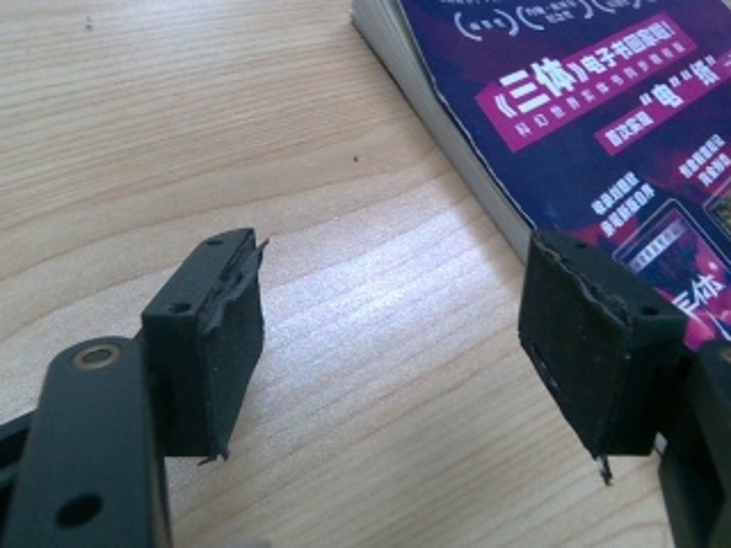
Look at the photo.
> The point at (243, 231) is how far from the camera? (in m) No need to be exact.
About 0.10 metres from the camera.
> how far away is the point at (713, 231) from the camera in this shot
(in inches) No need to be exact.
Looks like 7 inches.
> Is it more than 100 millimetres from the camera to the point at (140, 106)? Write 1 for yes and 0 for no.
1
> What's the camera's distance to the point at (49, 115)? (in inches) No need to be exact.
Depth: 6 inches.
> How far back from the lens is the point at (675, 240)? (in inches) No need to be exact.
Estimated at 6 inches.
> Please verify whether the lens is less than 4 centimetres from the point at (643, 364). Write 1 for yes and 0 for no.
0
